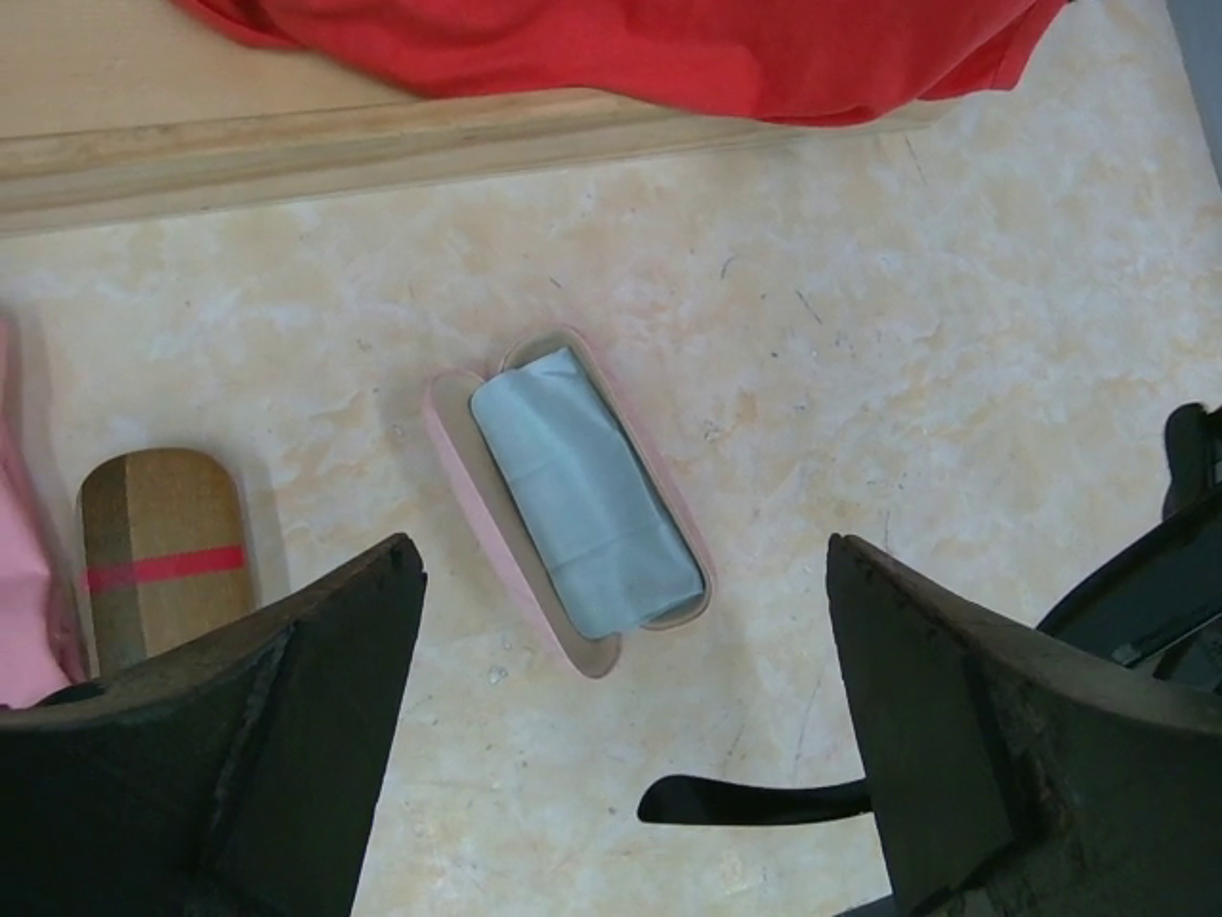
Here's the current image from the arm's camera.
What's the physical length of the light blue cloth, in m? 0.139 meters
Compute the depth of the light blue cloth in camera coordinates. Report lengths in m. 0.375 meters
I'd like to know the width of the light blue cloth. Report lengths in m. 0.065 meters
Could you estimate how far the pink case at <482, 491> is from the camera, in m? 0.334 meters
